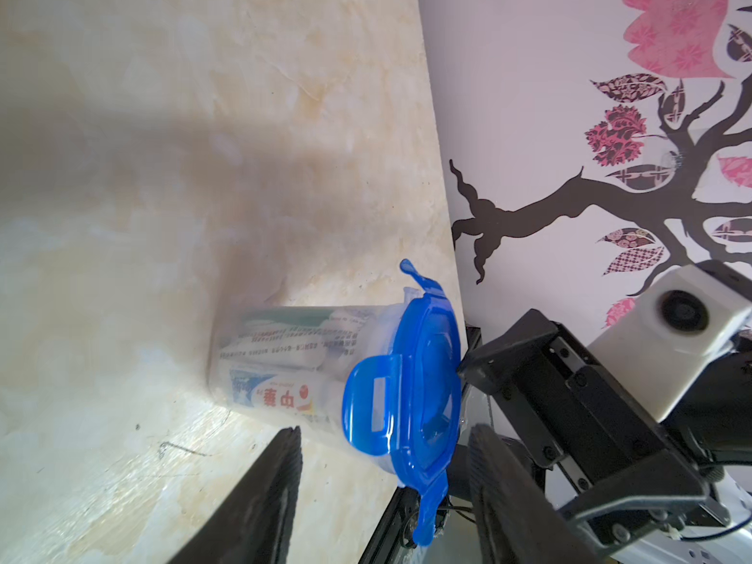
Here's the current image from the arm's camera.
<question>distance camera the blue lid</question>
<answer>5.2 in</answer>
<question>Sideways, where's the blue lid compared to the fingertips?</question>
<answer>0.3 in right</answer>
